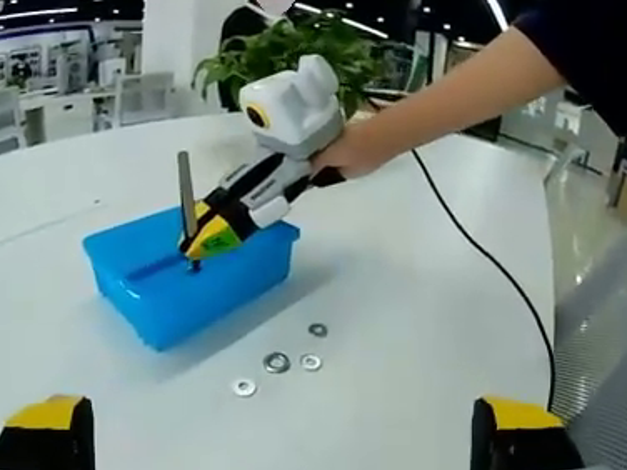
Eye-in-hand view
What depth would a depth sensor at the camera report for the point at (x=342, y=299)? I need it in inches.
About 13 in
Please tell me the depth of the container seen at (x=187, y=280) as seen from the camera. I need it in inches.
About 9 in
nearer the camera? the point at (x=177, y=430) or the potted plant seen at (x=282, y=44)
The point at (x=177, y=430)
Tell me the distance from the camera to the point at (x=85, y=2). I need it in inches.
About 152 in
